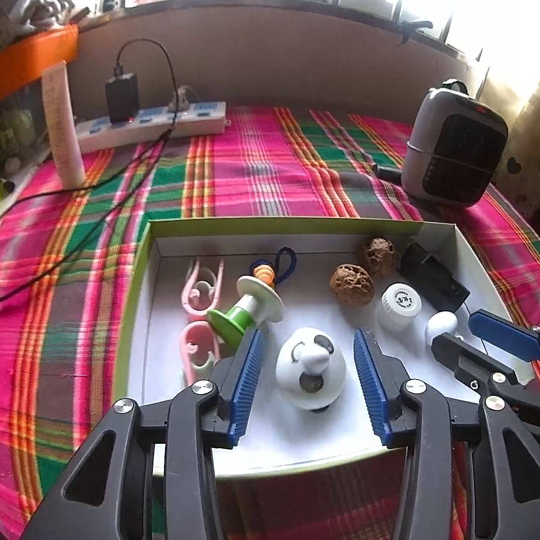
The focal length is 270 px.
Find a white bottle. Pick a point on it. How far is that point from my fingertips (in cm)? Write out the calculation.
Where the fingertips would meet: at (307, 336), depth ~ 13.1 cm
White bottle: at (400, 306), depth ~ 16.6 cm
Ahead = object depth - fingertip depth = 16.6 - 13.1 = 3.5 cm
Right of the fingertips ~ 5.9 cm
Down from the fingertips ~ -0.8 cm
Total distance = sqrt(ahead**2 + right**2 + down**2) = sqrt(3.5**2 + 5.9**2 + (-0.8)**2) = 6.9 cm
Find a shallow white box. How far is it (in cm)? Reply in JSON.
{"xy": [463, 247], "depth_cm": 20.2}
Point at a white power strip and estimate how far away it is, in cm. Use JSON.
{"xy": [153, 123], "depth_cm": 28.1}
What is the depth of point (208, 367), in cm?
12.5
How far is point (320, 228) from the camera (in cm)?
18.9
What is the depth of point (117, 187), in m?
0.224
